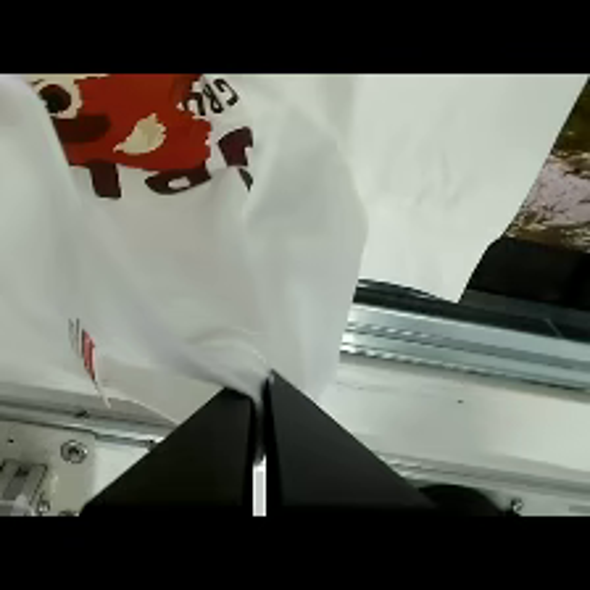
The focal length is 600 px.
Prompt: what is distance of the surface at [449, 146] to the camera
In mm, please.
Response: 363 mm.

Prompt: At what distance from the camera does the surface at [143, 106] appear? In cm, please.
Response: 32 cm.

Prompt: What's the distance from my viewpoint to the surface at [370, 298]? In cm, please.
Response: 42 cm.

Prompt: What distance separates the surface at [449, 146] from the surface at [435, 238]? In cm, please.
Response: 6 cm.

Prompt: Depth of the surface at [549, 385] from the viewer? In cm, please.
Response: 44 cm.

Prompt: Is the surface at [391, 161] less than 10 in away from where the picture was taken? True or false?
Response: False.

